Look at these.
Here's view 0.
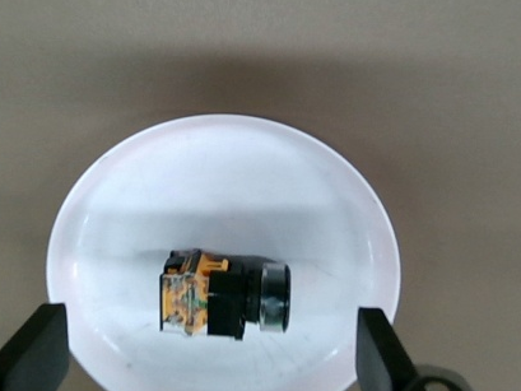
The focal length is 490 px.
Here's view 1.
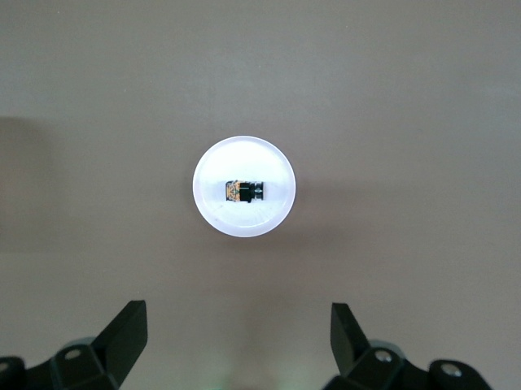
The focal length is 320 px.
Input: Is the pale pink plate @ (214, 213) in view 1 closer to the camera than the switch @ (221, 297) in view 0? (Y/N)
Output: N
